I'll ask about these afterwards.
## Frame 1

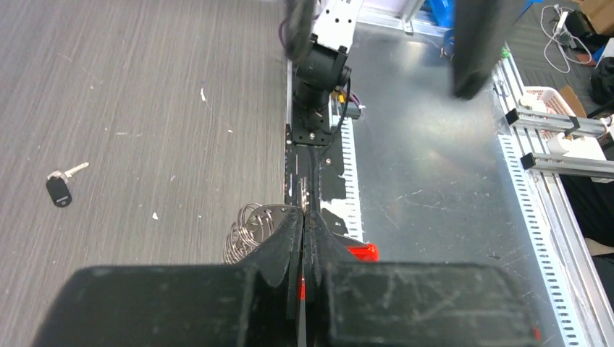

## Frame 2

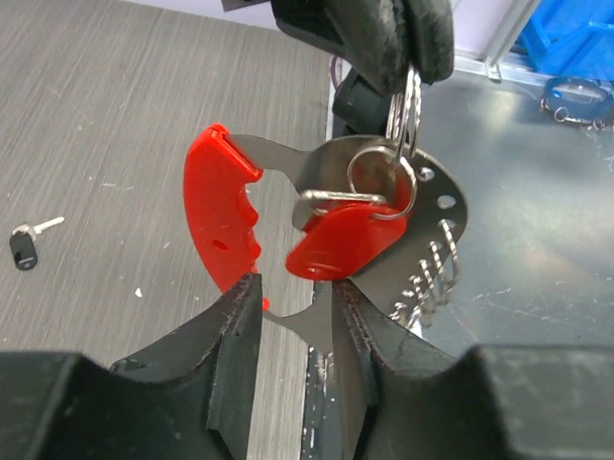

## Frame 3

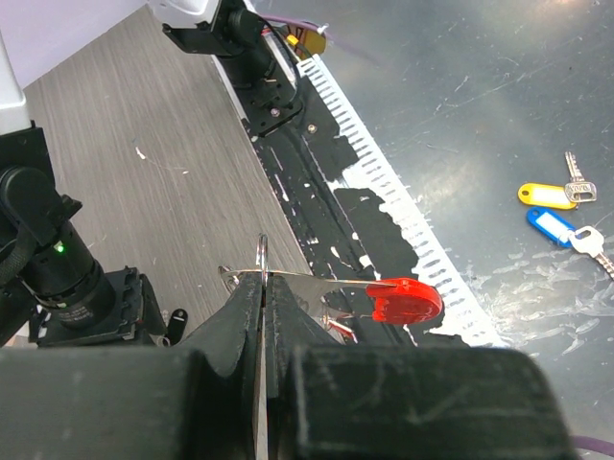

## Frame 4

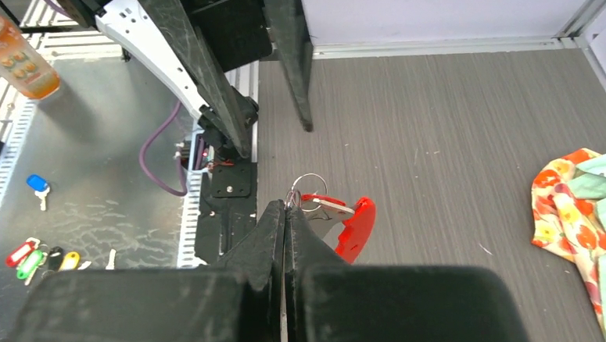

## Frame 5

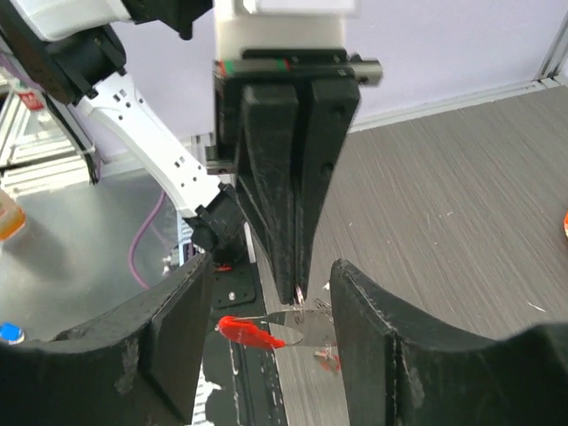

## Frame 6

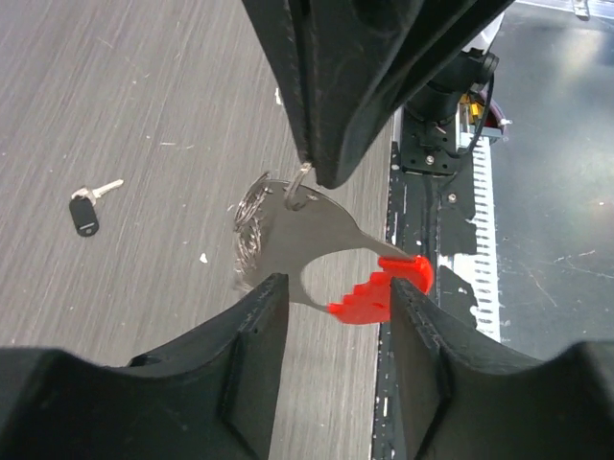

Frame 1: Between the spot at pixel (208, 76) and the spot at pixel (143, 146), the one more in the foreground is the spot at pixel (143, 146).
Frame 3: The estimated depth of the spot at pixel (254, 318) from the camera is 0.100 metres.
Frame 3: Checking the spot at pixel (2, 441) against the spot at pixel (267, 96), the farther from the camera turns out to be the spot at pixel (267, 96).
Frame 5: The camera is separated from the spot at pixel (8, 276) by 0.661 metres.
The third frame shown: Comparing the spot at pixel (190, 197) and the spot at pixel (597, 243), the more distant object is the spot at pixel (190, 197).
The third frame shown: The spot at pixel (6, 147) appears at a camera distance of 0.247 metres.
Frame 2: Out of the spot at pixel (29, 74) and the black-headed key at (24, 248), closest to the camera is the black-headed key at (24, 248).
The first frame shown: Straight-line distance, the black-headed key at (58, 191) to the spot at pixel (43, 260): 0.096 metres.
